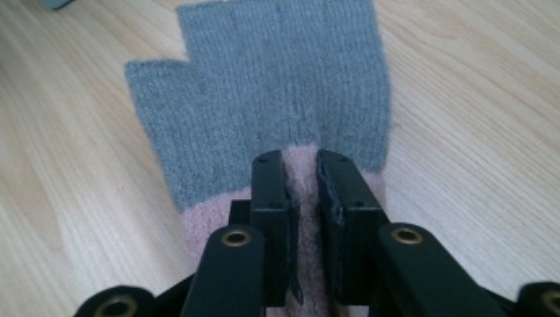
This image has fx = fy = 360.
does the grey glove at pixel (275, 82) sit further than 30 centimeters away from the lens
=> No
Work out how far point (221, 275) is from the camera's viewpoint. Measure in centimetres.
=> 5.9 centimeters
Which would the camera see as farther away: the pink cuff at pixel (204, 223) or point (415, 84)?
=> Point (415, 84)
